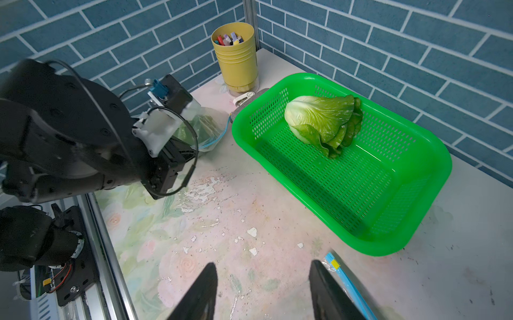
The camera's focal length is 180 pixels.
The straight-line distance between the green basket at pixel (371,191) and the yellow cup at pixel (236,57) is 45 cm.
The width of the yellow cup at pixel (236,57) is 11 cm.
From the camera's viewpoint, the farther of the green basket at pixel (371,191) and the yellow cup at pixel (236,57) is the yellow cup.
